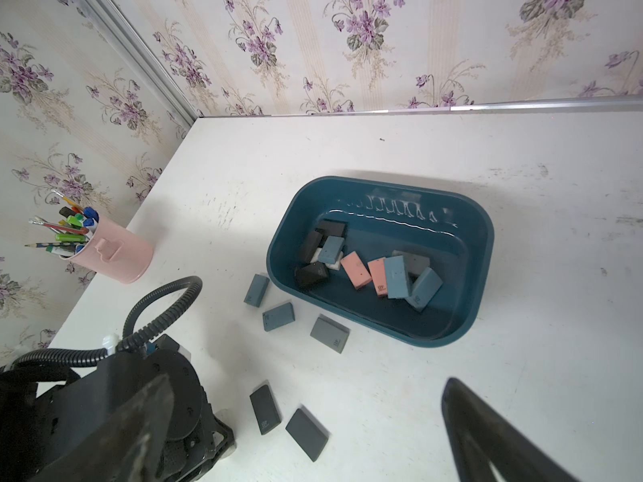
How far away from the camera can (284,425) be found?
32.2cm

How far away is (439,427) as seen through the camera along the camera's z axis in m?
0.280

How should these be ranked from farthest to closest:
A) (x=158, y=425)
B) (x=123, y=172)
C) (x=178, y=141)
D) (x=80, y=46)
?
(x=178, y=141), (x=123, y=172), (x=80, y=46), (x=158, y=425)

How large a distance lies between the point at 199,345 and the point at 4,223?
0.464m

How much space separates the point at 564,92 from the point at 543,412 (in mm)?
406

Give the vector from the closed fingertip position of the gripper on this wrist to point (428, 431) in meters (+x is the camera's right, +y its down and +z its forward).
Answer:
(0.112, 0.128, 0.186)

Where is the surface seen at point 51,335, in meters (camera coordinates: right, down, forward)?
(-0.614, 0.201, 0.564)

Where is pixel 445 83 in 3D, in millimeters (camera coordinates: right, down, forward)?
(201, -241, 461)

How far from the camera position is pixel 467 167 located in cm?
40.1

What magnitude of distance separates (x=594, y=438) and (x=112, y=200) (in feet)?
2.879

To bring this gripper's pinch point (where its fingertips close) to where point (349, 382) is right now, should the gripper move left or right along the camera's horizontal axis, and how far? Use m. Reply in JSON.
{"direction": "right", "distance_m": 0.038}

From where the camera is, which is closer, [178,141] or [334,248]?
[334,248]

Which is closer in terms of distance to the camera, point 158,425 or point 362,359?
point 158,425

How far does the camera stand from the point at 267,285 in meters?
0.413

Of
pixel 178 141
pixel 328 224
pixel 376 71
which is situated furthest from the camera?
pixel 178 141

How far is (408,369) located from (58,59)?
2.632 feet

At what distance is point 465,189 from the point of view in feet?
1.268

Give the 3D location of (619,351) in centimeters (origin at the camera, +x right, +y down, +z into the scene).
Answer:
(27.0, 9.4, 26.9)

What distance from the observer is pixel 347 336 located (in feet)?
1.113

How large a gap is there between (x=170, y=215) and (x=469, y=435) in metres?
0.625

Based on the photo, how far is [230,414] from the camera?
34.5 centimetres

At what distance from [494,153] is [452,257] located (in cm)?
16.5

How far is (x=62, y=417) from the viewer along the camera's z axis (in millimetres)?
153

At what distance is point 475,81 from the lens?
0.444m

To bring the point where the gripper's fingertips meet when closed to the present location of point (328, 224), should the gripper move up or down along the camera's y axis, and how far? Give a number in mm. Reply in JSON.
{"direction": "up", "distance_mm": 73}

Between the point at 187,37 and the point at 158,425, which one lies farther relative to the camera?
the point at 187,37

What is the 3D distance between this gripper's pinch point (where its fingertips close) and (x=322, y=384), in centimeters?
25.9
